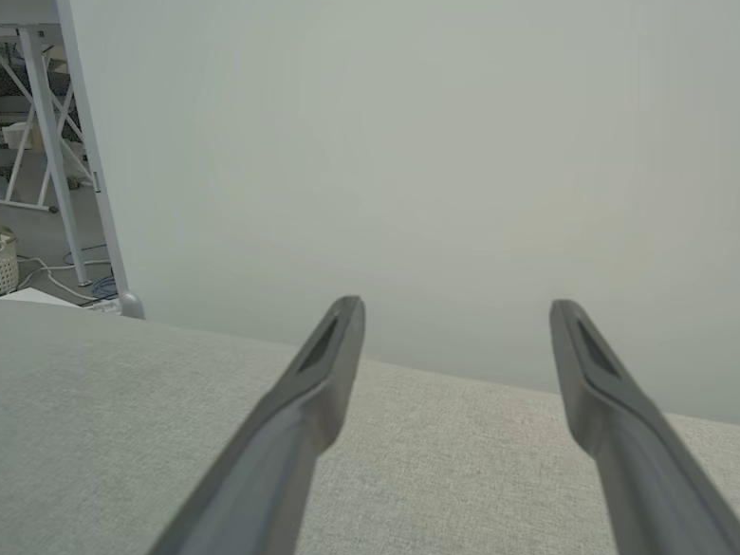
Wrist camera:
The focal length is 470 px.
1. From this vantage point, how far off is the spot at (432,368)? In cm, please.
70.8 cm
2. From this vantage point, how far off is the spot at (332,141)? In cm, please.
62.7 cm
3. From this vantage point, how far off is the spot at (276,127)? In cm, please.
65.1 cm
4. From this vantage point, how far off is the spot at (727,11)? In cm, please.
40.4 cm
5. From this vantage point, how far off is the spot at (62,13)? In cm, please.
71.6 cm
6. From this vantage point, how far off is the spot at (624,525)? In cm, please.
6.3 cm
7. What's the z-distance of the spot at (729,97) from the camera? In cm, please.
43.0 cm
